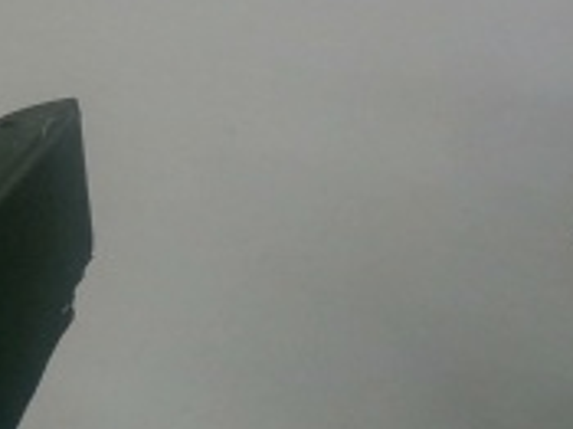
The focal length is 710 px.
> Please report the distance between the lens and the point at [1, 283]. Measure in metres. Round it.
approximately 0.08 m
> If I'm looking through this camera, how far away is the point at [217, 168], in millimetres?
approximately 187 mm
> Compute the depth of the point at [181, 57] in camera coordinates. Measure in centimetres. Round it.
approximately 21 cm
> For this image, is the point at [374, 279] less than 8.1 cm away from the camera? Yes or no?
no
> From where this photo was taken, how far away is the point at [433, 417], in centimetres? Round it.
approximately 14 cm
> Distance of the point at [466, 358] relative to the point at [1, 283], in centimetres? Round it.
approximately 10 cm
